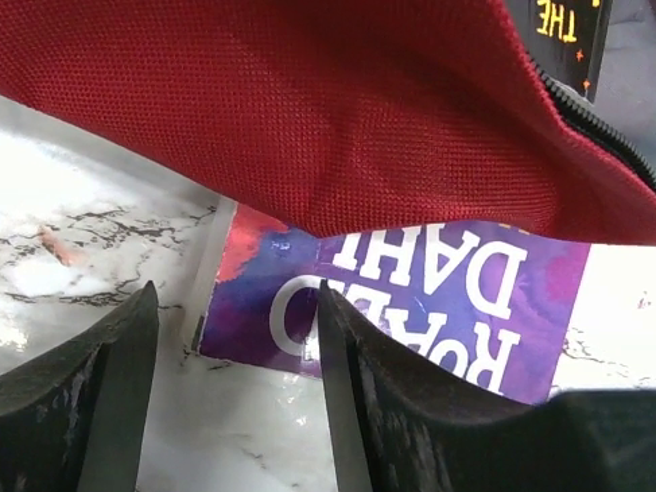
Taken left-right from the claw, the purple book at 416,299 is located 0.06 metres to the right.
